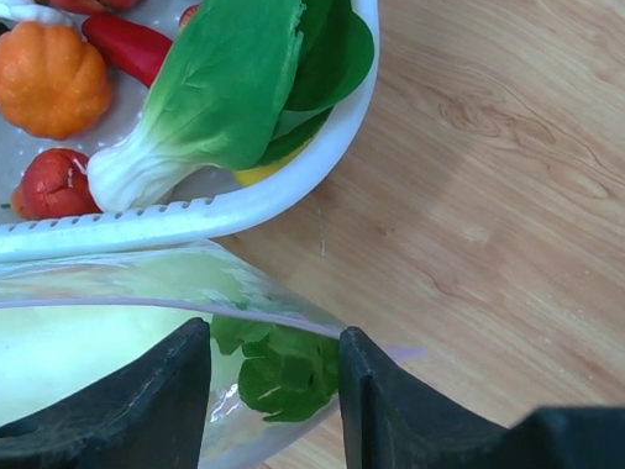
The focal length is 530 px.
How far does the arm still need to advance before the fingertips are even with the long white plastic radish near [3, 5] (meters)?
0.291m
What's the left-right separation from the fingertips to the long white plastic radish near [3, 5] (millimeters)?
197mm left
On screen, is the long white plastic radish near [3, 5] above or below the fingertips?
above
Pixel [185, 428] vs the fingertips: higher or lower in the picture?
lower
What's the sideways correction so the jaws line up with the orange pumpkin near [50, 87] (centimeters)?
15.9cm left
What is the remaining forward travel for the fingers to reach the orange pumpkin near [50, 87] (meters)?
0.239m
